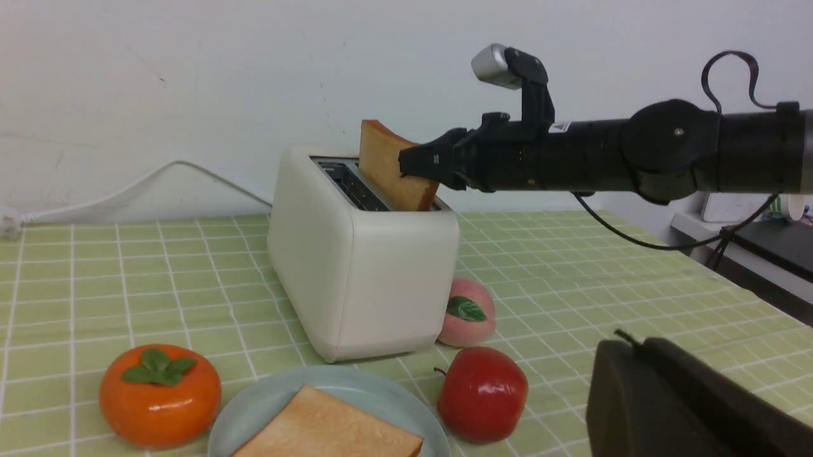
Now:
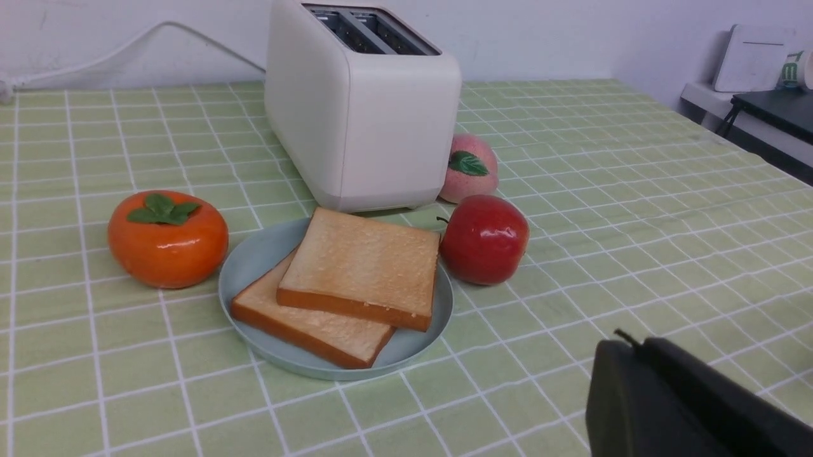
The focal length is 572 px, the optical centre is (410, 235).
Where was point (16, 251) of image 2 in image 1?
[2, 404]
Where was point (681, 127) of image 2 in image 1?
[673, 261]
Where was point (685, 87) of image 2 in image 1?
[675, 217]
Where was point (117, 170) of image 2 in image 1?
[115, 312]
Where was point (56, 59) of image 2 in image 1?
[66, 194]
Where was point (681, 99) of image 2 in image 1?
[671, 227]
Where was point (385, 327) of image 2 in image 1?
out of view
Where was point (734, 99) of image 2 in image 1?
[723, 230]
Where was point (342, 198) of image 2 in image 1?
[339, 347]
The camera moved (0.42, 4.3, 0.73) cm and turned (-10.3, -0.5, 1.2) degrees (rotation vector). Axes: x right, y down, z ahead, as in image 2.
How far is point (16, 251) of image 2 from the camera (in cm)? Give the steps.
In image 1: (2, 404)
Lens distortion: small
Corrected for the turn = (2, 404) rotated by (10.3, 0.5, -1.2) degrees = (27, 304)
Disparity in y = 304 − 251 = 53 px
Pixels from centre = 304 − 235 = 69 px
Depth = (focal length × move down − pixels from centre × move ahead) ÷ disparity = (572 × 4.3 − 69 × 0.73) ÷ 53 = (2459.6 − 50.37) ÷ 53 = 2409.23 ÷ 53 = 45.5 cm
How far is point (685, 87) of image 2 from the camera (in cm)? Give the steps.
In image 1: (675, 217)
Lens distortion: small
Corrected for the turn = (675, 217) rotated by (10.3, 0.5, -1.2) degrees = (686, 106)
Disparity in y = 106 − 87 = 19 px
Pixels from centre = 106 − 235 = -129 px
Depth = (focal length × move down − pixels from centre × move ahead) ÷ disparity = (572 × 4.3 − (-129) × 0.73) ÷ 19 = (2459.6 − (-94.17)) ÷ 19 = 2553.77 ÷ 19 = 134.4 cm
